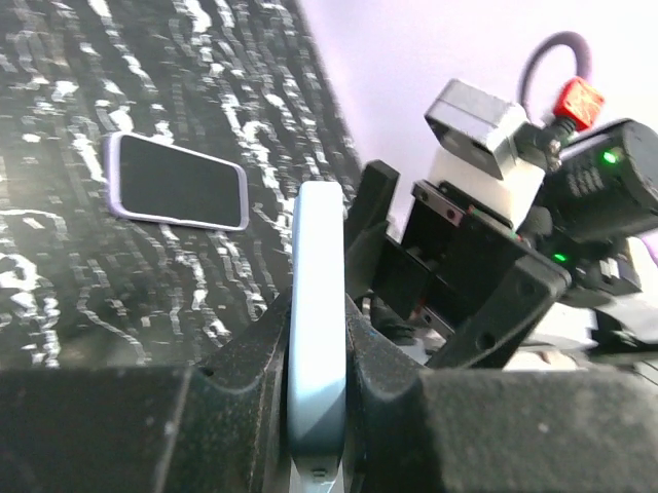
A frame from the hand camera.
Question: What's the 3D distance pixel (231, 30) to pixel (622, 103) (inches)? Return JSON.
Answer: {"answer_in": 20.8}

Question: Estimate how far from the lens pixel (66, 335) is. (in inches) Return JSON.
Answer: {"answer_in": 11.5}

Question: What is the depth value of pixel (172, 395) (inches)? Return JSON.
Answer: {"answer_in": 1.3}

Question: 30 in: is pixel (231, 30) farther than that from the camera? Return JSON.
Answer: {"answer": false}

